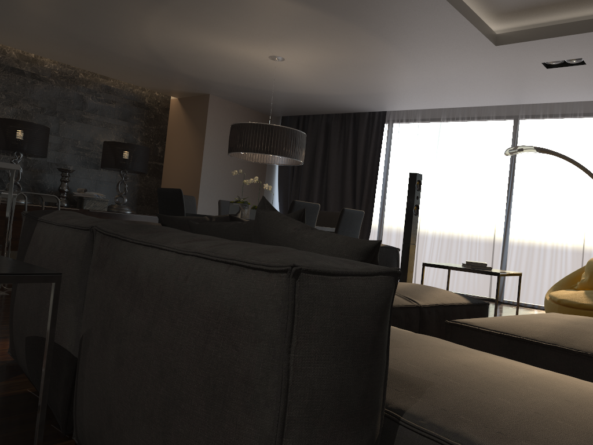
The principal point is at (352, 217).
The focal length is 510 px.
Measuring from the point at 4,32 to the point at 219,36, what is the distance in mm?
2526

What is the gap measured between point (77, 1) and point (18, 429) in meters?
4.02

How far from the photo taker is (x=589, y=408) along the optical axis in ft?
3.55

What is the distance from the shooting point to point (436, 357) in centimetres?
137

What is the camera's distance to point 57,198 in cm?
440

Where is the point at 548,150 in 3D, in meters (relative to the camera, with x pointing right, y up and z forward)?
(1.96, 0.67, 5.10)

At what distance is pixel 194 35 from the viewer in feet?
16.4

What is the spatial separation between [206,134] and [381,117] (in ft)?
8.47

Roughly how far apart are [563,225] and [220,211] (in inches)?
167

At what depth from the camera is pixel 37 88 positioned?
6.40m

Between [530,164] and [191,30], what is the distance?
435 cm

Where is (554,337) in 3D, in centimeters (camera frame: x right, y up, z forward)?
(80, -48, 203)

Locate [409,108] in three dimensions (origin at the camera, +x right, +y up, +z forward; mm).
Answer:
(777, 1497, 6975)

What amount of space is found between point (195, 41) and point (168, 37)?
0.26m

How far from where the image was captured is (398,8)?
3.97 meters

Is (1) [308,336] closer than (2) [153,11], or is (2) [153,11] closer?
(1) [308,336]

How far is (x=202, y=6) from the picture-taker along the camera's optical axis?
4.28 m

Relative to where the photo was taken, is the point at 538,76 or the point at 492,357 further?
the point at 538,76

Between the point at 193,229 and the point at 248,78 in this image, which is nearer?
the point at 193,229

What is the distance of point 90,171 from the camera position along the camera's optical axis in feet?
22.9

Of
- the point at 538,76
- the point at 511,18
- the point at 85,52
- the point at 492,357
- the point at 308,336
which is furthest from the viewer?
the point at 85,52

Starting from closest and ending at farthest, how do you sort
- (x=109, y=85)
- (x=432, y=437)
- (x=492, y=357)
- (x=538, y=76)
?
(x=432, y=437)
(x=492, y=357)
(x=538, y=76)
(x=109, y=85)

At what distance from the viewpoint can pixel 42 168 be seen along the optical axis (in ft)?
21.3
